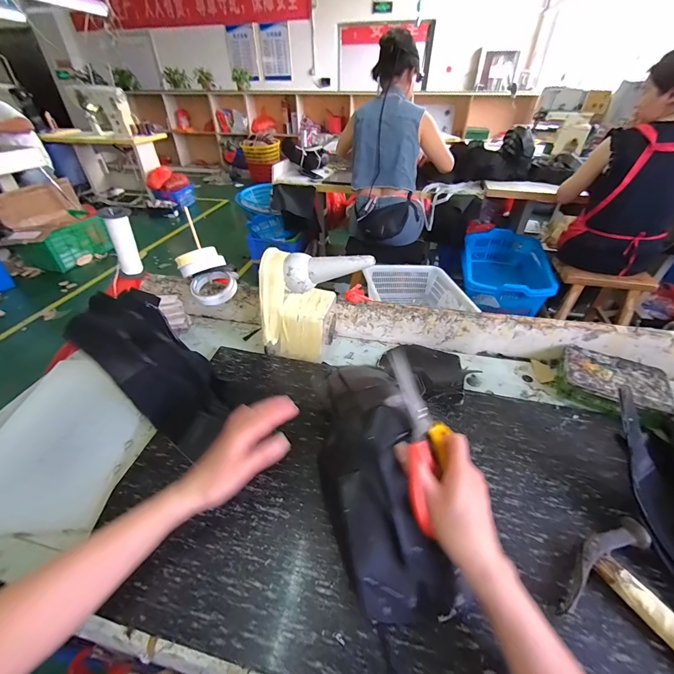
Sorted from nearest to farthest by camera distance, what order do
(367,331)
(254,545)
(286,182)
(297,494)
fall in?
(254,545), (297,494), (367,331), (286,182)

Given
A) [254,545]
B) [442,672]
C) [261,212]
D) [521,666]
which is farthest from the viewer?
[261,212]

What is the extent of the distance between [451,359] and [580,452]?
0.247 meters

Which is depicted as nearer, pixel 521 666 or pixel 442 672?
pixel 521 666

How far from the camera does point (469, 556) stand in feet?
0.907

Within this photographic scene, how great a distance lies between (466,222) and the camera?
5.727 ft

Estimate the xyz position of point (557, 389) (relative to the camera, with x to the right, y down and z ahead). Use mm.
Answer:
(406, 98, 573)

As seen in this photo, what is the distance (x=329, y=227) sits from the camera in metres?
2.410

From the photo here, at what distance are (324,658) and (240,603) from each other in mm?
100

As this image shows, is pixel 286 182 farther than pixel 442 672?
Yes

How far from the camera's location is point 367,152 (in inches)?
57.29

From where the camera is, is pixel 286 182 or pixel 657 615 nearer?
pixel 657 615

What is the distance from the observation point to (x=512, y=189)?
1660mm

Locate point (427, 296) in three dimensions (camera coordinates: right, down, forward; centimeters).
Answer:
(41.0, -18.6, 141.3)

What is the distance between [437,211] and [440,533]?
1736 mm

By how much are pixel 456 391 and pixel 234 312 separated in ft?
1.696

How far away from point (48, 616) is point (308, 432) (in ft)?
1.028

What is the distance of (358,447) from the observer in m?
0.369

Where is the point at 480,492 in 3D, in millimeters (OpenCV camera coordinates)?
(143, 155, 310)

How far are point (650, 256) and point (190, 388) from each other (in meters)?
1.952

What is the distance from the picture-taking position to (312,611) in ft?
1.070

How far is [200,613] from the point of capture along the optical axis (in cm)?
32.5

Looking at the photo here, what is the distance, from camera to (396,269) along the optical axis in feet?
4.385
